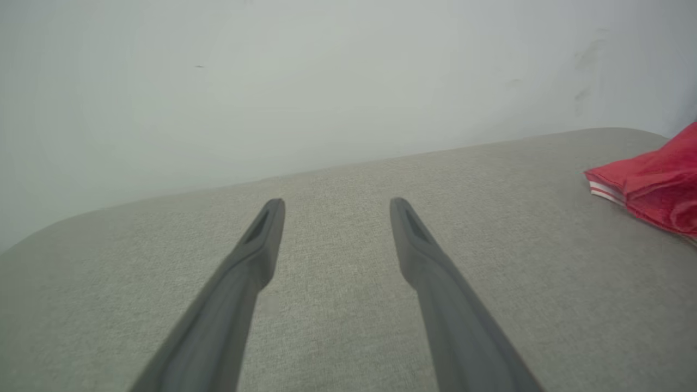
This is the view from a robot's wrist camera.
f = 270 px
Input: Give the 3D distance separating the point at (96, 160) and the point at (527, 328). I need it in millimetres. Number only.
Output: 727
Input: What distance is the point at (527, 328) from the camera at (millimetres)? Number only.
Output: 177
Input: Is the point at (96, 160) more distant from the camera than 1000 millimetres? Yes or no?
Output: No
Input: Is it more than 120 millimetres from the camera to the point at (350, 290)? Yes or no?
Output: Yes
